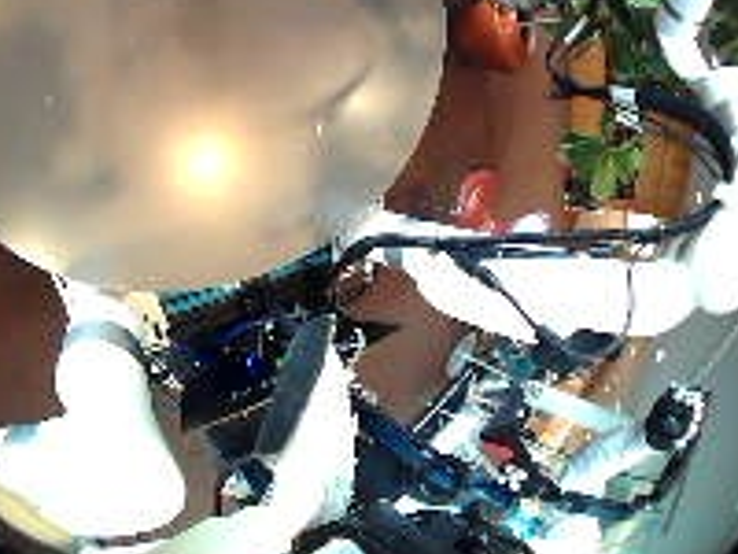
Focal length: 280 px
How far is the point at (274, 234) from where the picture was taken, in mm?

375 millimetres

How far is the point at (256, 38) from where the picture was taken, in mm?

239 millimetres

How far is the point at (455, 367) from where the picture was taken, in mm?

3349 millimetres

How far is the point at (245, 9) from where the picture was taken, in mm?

211 millimetres

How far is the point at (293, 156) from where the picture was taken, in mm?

344 millimetres

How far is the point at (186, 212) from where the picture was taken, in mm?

284 millimetres

